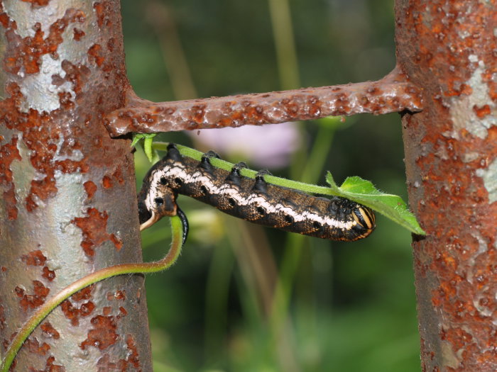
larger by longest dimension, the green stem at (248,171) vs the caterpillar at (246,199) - The caterpillar.
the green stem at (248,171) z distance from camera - 27.2 cm.
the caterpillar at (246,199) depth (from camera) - 30.6 cm.
